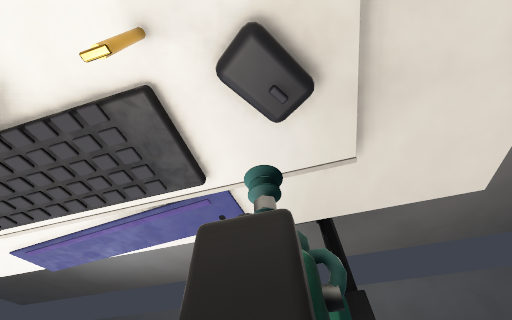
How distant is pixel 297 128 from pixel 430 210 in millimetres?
2067

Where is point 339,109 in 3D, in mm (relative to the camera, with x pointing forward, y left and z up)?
(303, -120, 72)

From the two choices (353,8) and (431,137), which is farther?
(431,137)

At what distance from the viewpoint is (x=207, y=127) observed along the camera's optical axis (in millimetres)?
316

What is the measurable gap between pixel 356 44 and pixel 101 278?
3281mm

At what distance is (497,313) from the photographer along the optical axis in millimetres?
2268

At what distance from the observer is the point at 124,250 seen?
0.579 meters

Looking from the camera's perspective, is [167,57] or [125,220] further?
[125,220]

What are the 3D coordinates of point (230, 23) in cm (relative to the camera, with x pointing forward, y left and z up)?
(23.2, 2.8, 15.0)

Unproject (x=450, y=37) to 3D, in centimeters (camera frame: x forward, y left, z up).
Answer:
(27.1, -25.0, 15.8)

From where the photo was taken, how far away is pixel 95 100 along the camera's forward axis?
0.276 metres

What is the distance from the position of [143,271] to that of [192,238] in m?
2.343

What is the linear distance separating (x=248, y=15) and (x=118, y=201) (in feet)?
1.214

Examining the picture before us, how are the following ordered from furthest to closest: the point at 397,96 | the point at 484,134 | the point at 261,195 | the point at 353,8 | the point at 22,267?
the point at 22,267 > the point at 484,134 > the point at 397,96 > the point at 353,8 > the point at 261,195

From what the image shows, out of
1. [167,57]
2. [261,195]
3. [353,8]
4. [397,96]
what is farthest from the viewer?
[397,96]

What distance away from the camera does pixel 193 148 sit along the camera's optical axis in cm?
34.0

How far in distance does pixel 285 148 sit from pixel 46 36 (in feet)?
1.067

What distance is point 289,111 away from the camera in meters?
0.269

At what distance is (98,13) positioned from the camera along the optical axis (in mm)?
224

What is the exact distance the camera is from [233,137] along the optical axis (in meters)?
0.328

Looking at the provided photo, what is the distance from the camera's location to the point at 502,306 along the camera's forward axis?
2.296 meters

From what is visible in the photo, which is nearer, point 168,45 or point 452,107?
point 168,45

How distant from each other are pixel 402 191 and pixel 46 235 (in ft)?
2.835
